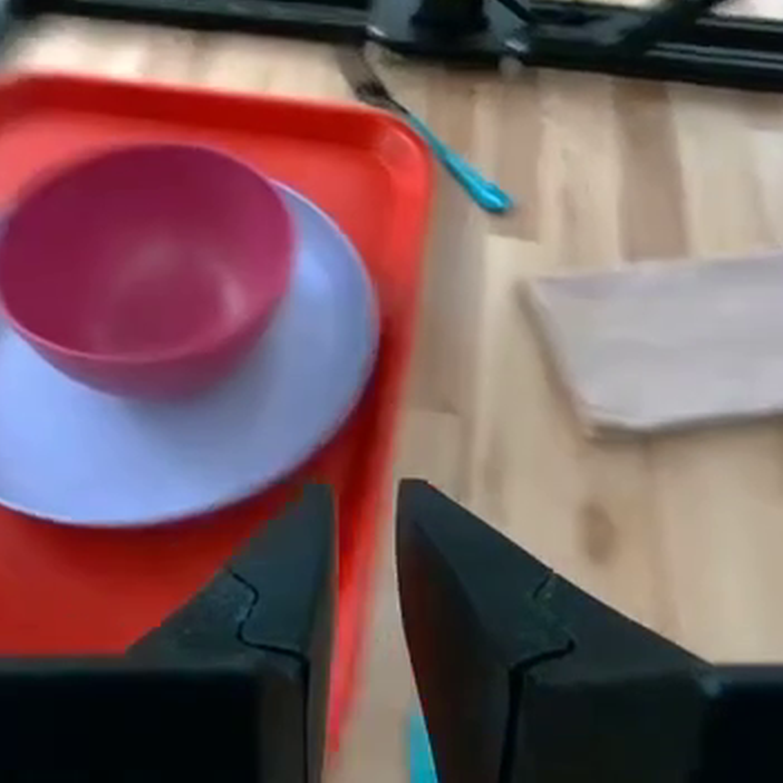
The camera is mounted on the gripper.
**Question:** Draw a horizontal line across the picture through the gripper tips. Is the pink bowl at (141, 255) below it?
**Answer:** no

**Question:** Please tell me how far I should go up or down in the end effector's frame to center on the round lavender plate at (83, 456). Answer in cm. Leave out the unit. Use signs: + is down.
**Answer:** 10.2

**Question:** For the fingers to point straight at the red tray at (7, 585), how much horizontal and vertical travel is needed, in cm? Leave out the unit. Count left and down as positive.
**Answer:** [15.2, 14.5]

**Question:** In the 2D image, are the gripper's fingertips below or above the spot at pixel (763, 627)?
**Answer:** above

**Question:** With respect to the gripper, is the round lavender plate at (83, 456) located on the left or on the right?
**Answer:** left

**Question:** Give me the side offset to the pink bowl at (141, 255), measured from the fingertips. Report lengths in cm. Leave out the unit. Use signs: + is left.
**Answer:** 10.6

